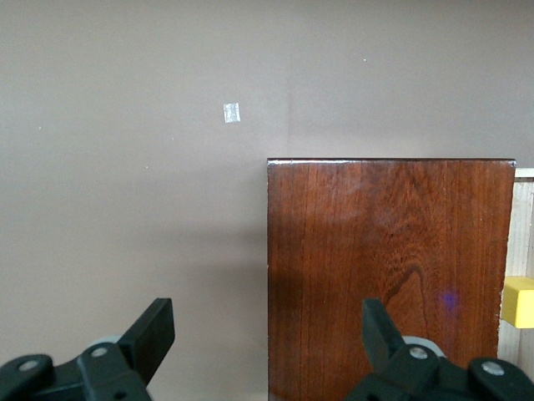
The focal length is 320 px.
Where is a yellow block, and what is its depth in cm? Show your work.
Pixel: (518, 294)
Edges: (517, 276), (517, 327)
Apparent size = 327 - 276 = 51 px
Actual size ~ 6.5 cm
Depth = focal length * actual size / apparent size = 320 * 6.5 / 51 = 40.8 cm
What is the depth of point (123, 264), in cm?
55.9
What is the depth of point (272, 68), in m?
0.517
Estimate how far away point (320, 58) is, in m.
0.516
